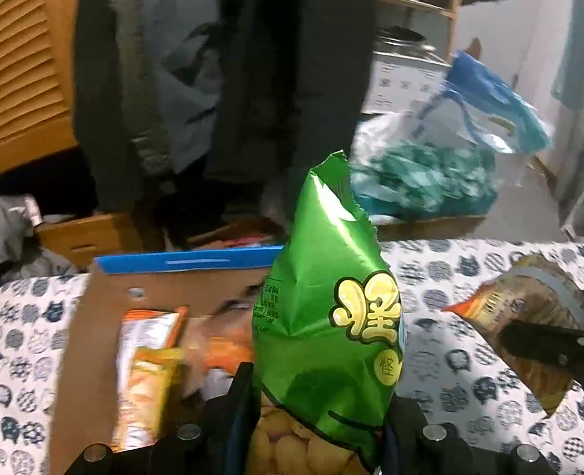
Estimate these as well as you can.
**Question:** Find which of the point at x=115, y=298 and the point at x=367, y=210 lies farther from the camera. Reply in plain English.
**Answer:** When the point at x=115, y=298 and the point at x=367, y=210 are compared by camera distance, the farther is the point at x=367, y=210.

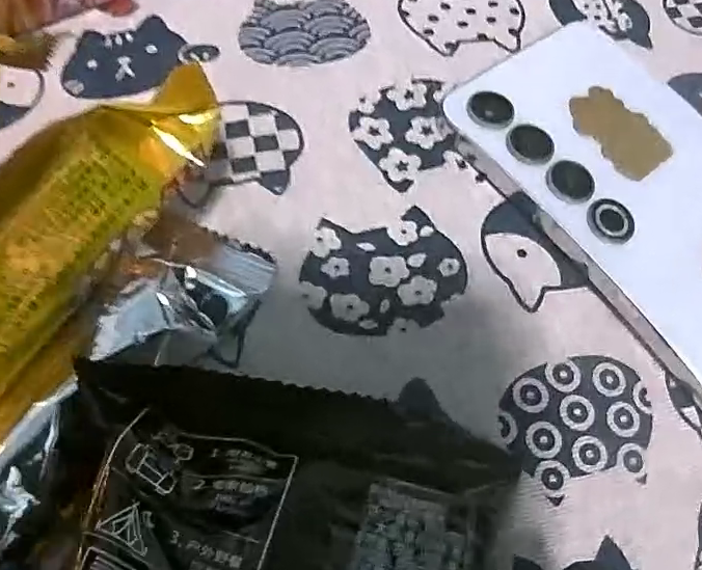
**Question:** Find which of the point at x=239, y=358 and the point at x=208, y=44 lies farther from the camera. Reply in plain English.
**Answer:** When the point at x=239, y=358 and the point at x=208, y=44 are compared by camera distance, the farther is the point at x=208, y=44.

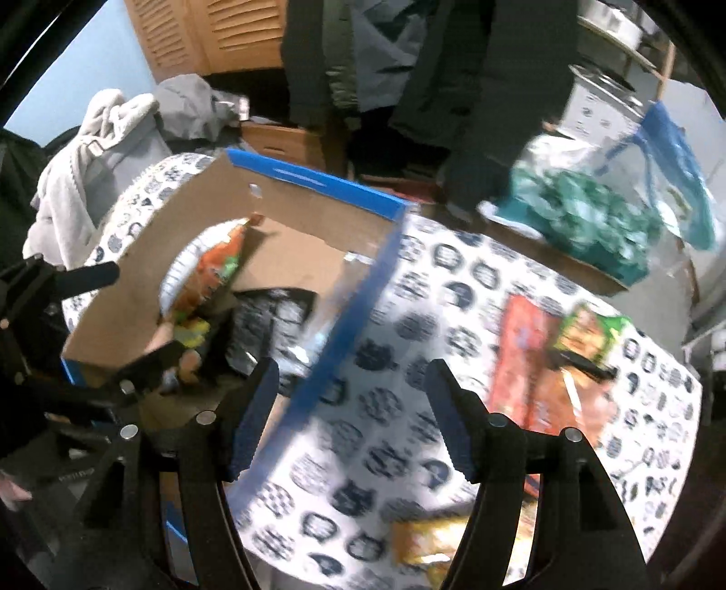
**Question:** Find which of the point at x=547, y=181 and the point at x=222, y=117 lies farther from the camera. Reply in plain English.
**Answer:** When the point at x=547, y=181 and the point at x=222, y=117 are compared by camera distance, the farther is the point at x=222, y=117.

